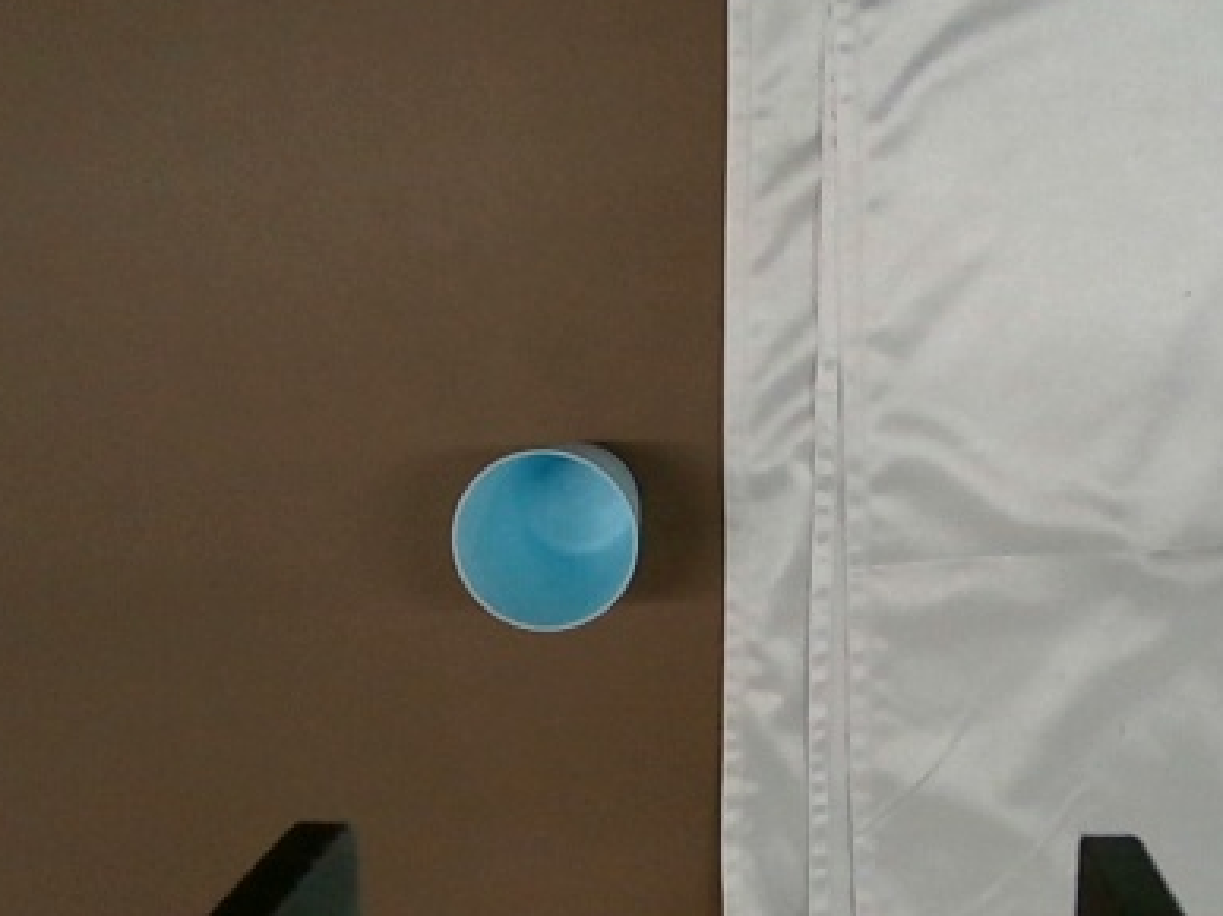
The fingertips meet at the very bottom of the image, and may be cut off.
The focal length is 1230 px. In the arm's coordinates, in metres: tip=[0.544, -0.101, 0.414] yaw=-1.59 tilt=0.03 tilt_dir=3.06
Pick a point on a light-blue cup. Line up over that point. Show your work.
Light-blue cup: pixel (545, 532)
Going straight down, the gripper lands at: (777, 459)
Offset right in the picture ≈ -0.111 m
Offset up in the picture ≈ -0.033 m
Picture right, in the arm's axes = (cos(yaw), sin(yaw)) = (cos(-1.59), sin(-1.59)) = (-0.019, -1.000)
Picture up, in the arm's axes = (-sin(yaw), cos(yaw)) = (1.000, -0.019)
Move = offset right · picture right + offset up · picture up = -0.111 · (-0.019, -1.000) + (-0.033) · (1.000, -0.019) = (-0.031, 0.112) m
Goal = tip + move = (0.544, -0.101) + (-0.031, 0.112) = (0.513, 0.011) m
Distance to move = √((-0.031)² + 0.112²) = 0.116 m
Lined up to begin with (within 0.02 m)? 0.116 ≥ 0.02, so no
